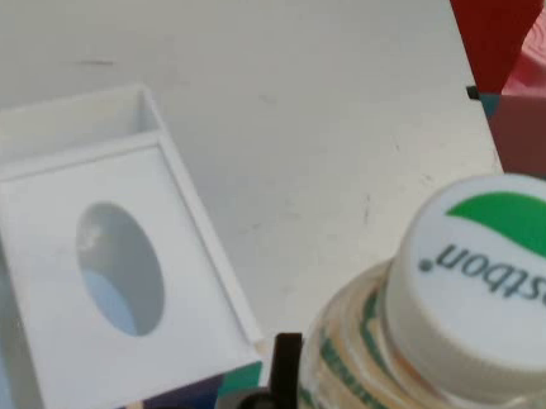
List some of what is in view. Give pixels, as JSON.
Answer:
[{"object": "white-and-green cap", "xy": [506, 283]}]

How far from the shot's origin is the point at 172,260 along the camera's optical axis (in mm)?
403

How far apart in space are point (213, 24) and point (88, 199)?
0.269m

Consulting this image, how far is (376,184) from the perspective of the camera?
0.550 m

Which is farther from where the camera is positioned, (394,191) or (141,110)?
(394,191)

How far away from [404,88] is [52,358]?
14.48 inches

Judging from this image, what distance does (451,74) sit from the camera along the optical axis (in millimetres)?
629

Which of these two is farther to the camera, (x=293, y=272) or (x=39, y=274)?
(x=293, y=272)

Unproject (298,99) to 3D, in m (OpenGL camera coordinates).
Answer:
(0.020, 0.081, -0.595)

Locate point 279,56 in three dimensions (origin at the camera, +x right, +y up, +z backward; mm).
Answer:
(5, 120, -624)

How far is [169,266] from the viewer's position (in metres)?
0.401

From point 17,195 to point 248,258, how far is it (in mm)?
154

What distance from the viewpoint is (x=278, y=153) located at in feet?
1.834

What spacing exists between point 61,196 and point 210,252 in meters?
0.091

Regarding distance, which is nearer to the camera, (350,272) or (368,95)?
(350,272)

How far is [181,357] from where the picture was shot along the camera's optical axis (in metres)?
0.370

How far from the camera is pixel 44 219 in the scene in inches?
16.19

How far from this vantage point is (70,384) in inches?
13.97
